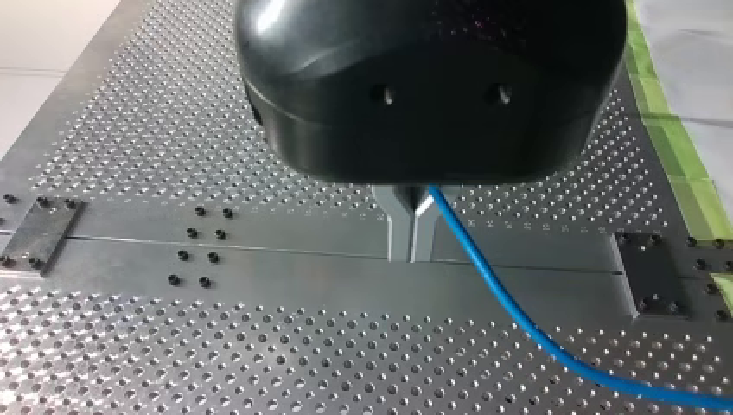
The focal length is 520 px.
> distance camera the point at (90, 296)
50.5cm
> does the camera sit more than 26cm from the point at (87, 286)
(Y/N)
Y
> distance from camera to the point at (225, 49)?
78.1cm
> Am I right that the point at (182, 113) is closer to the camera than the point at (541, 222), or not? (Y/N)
N
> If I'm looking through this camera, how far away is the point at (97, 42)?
78.5cm
